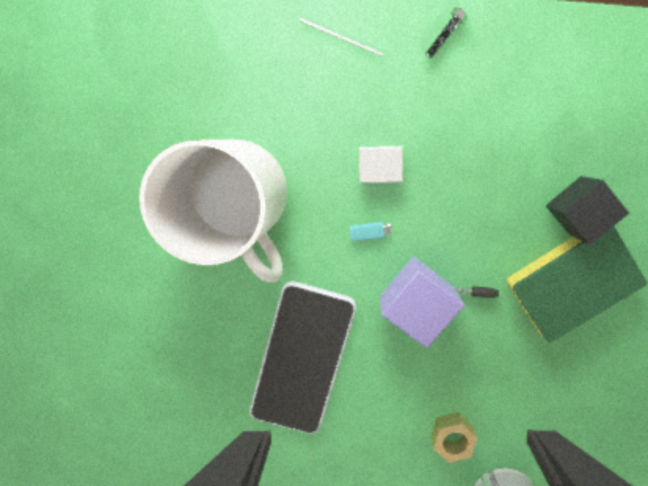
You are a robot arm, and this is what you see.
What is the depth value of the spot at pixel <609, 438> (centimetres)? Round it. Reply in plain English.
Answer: The depth is 45 cm.
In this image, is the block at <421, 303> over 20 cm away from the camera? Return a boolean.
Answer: True
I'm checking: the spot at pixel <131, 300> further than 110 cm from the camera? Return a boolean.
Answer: False
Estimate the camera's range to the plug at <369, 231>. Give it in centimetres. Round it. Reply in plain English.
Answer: About 42 cm.
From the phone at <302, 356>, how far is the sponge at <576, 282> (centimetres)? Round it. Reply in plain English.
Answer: Close to 26 cm.
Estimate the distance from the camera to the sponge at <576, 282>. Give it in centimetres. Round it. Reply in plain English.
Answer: About 40 cm.
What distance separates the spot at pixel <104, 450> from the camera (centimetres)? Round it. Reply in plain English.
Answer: Approximately 51 cm.
